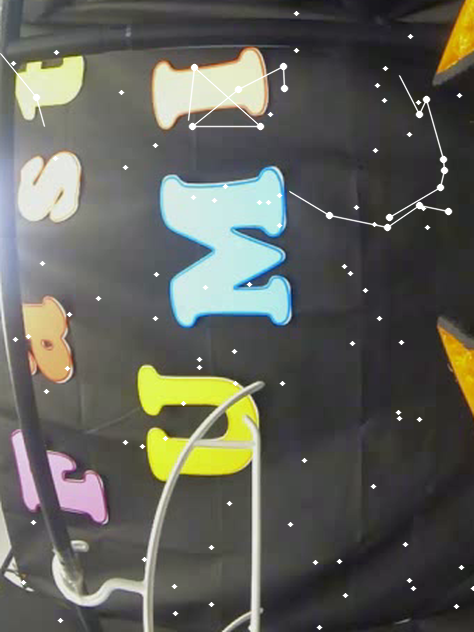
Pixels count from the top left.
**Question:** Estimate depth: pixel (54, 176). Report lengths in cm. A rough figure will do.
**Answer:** 102 centimeters

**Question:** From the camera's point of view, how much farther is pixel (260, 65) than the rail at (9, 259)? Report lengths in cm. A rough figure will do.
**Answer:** 59 centimeters

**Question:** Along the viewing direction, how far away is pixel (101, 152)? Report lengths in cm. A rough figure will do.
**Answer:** 97 centimeters

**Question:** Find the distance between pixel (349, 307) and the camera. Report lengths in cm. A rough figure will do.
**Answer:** 90 centimeters

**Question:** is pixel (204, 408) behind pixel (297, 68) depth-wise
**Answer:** yep

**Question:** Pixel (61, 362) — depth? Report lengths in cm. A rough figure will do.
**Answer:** 109 centimeters

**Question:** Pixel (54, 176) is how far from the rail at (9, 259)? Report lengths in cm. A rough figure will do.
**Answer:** 90 centimeters

